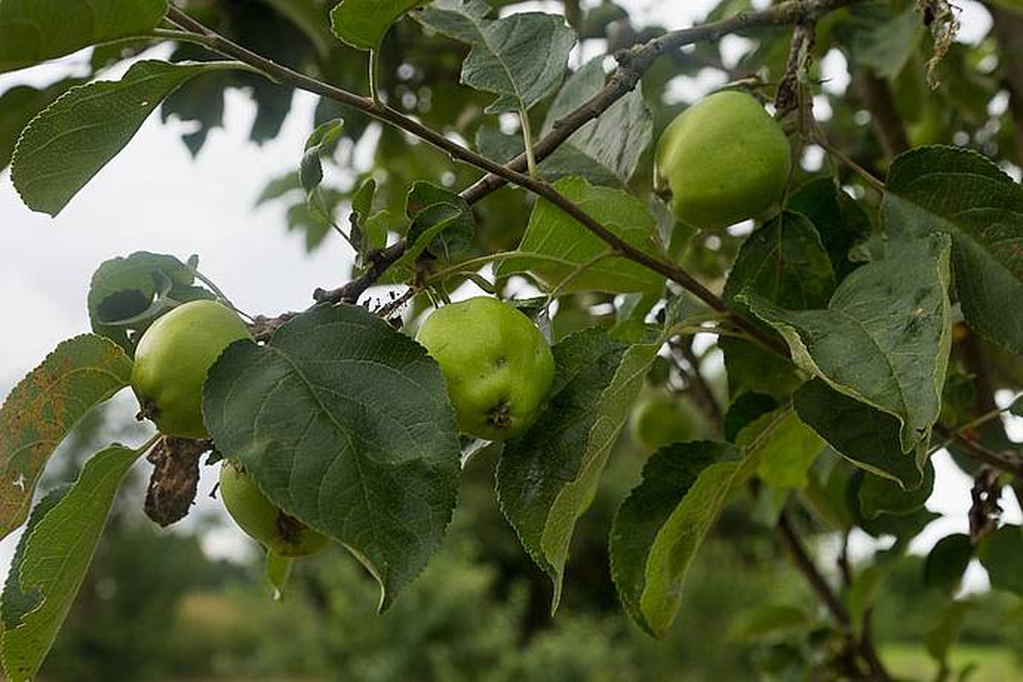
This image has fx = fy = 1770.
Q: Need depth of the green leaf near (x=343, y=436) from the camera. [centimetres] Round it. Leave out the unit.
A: 69
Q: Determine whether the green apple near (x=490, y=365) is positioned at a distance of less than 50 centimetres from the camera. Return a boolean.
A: false
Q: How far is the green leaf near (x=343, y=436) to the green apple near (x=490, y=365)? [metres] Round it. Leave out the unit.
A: 0.07
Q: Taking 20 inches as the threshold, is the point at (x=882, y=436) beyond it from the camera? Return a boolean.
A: true
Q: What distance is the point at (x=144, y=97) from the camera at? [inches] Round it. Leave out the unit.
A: 29
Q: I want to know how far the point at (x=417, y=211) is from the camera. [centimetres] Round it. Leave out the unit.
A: 77
